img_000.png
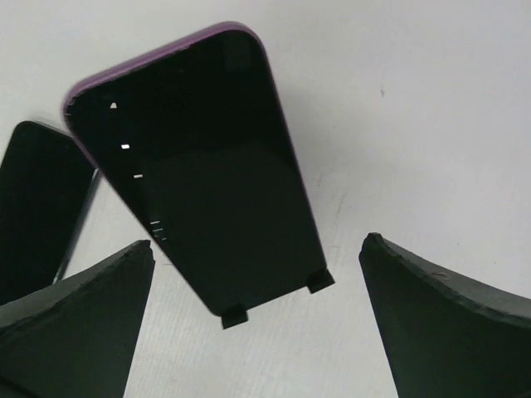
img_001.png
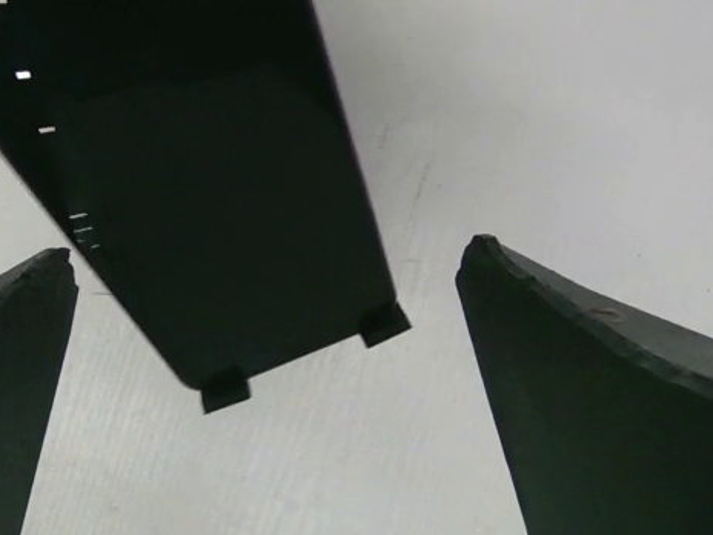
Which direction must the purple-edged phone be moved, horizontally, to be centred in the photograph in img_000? right
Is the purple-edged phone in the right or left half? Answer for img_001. left
